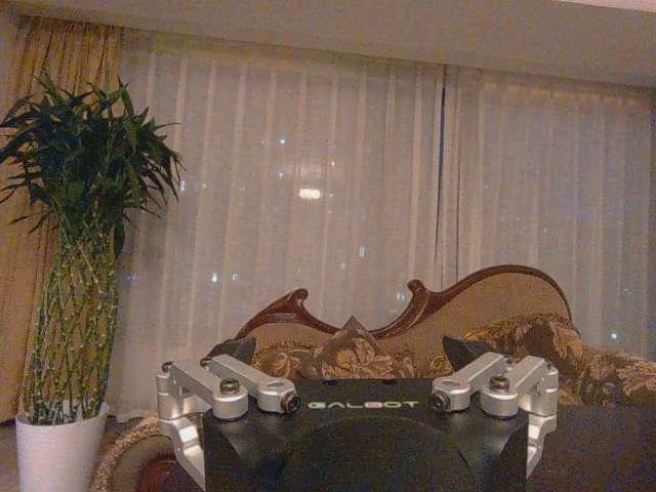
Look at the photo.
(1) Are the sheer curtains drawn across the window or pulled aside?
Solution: They are drawn across the window, with just a narrow gap between them.
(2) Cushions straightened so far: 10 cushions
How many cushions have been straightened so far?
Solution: 10 cushions
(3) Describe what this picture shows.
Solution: A robot gripper is in the foreground of a room with a carved-wood sofa, patterned cushions, a tall potted plant and a window covered by sheer curtains.
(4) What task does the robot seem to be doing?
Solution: No clear task is visible; the gripper isn't holding anything that can be seen.
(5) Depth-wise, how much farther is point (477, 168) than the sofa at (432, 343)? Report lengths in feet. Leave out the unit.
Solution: 2.6
